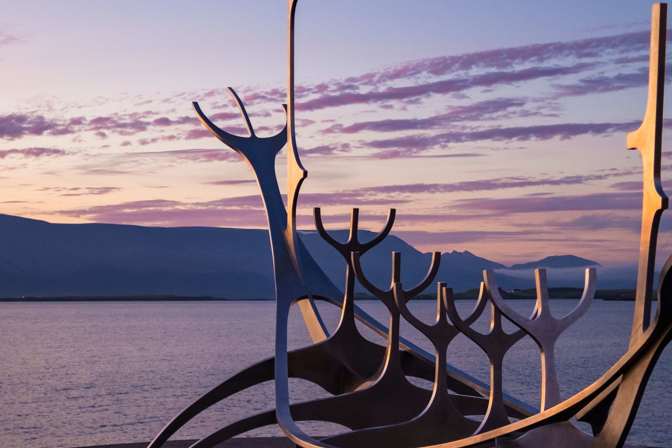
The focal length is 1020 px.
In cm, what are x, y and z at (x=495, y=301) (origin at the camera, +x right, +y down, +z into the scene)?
(169, 82, 1071)

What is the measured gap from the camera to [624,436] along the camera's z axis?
8843 mm

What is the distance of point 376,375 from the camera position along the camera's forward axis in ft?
45.5

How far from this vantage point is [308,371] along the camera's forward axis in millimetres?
13864

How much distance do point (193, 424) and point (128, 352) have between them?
4243 centimetres

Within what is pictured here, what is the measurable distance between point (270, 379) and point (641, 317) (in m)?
5.88

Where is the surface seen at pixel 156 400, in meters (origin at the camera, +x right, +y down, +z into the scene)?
(-7.31, 7.24, 41.79)

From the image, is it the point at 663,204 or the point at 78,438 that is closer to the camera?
the point at 663,204

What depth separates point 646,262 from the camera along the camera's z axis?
27.3 feet

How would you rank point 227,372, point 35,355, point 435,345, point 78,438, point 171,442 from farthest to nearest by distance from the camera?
point 35,355, point 227,372, point 78,438, point 171,442, point 435,345

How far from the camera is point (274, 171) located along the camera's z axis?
15.1m

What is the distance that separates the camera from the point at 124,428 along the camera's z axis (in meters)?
33.3

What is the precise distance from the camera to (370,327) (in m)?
14.3

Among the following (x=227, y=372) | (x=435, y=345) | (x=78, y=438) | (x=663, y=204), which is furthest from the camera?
(x=227, y=372)

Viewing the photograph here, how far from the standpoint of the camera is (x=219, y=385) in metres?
13.9

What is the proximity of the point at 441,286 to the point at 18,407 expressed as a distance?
3304 centimetres

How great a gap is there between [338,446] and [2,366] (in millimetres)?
56403

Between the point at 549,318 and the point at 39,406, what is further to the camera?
the point at 39,406

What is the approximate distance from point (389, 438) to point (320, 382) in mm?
2442

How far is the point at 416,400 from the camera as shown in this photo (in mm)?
13070

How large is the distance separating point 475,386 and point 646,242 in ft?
20.0

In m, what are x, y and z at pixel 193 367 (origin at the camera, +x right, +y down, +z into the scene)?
(-8.55, 8.65, 61.30)

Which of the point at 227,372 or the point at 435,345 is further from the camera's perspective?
the point at 227,372
